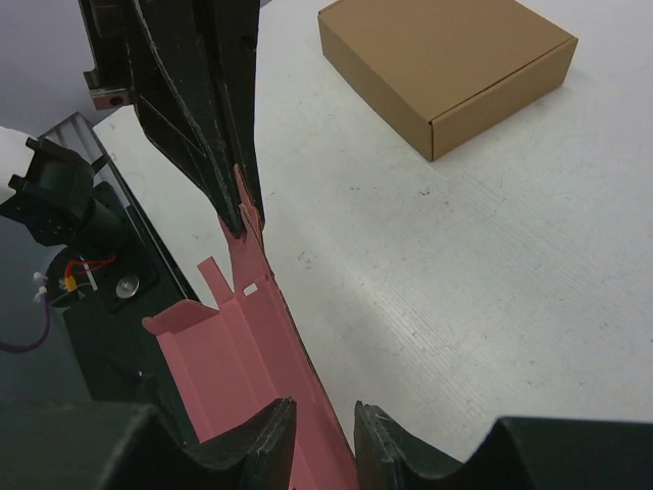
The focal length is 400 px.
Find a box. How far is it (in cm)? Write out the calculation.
Location: (445, 68)
Opposite edges: (346, 80), (563, 80)
Span in the image = 563 - 346 = 217 px
Actual span ≈ 21.5 cm
Depth = focal length · actual span / span in the image = 400 · 21.5 / 217 = 39.6 cm
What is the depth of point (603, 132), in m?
0.367
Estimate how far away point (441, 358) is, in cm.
34.3
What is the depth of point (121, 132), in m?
0.510
